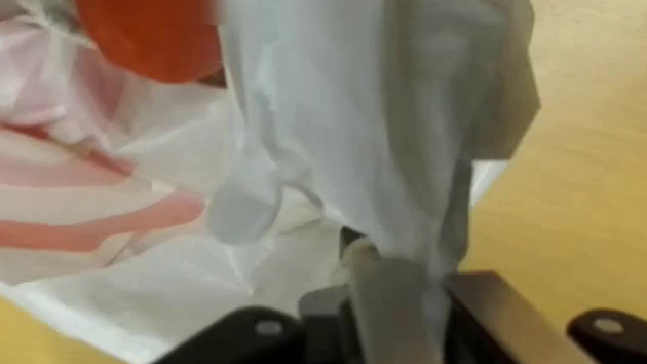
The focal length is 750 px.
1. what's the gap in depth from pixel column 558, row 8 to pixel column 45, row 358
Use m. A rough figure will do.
by 0.24 meters
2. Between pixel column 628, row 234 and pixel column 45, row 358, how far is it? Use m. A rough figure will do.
Looks like 0.42 meters.
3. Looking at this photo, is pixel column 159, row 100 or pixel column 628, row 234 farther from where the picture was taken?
Pixel column 628, row 234, it's more distant.
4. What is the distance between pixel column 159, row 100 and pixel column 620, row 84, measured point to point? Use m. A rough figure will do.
Around 0.20 meters, point to point.
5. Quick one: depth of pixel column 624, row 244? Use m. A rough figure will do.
0.40 meters.
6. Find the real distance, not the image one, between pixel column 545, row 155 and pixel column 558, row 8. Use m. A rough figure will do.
Estimated: 0.08 meters.
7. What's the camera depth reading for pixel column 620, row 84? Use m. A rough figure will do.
Somewhere near 0.34 meters.
